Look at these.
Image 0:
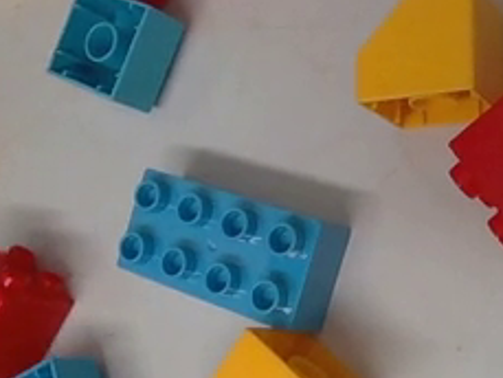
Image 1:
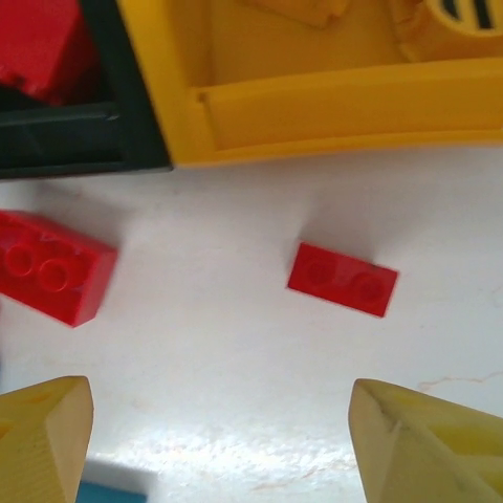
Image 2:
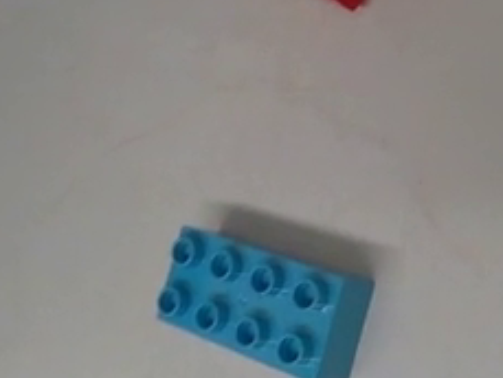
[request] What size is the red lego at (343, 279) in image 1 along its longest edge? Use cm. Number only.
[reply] 3.1
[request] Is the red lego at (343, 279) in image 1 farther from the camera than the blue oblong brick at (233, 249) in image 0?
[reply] no
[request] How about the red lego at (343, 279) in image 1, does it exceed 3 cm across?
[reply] no
